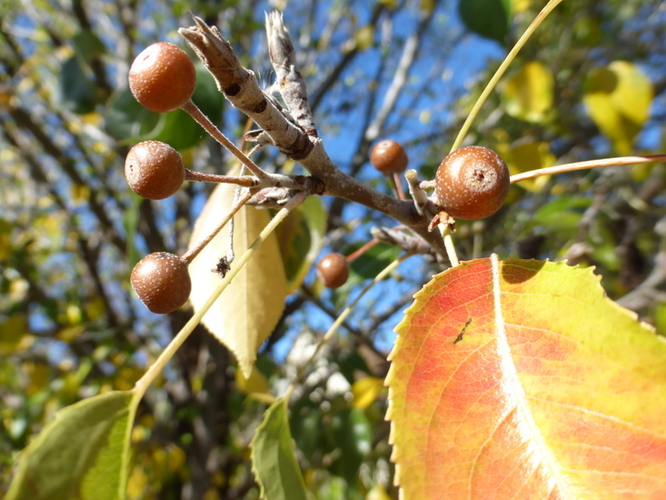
object width the round fruit near (472,183) - 1.0 cm.
the cluster of berries measured length - 5.2 cm.
the green leaf near (166,123) width across - 3.2 cm.
sensor-to-round fruit near (472,183) distance - 8.2 cm.
length of the curved thin stem near (221,137) - 1.5 cm.
the pale yellow leaf near (247,286) real width - 1.9 cm.
farther object (the pale yellow leaf near (247,286) | the cluster of berries) - The pale yellow leaf.
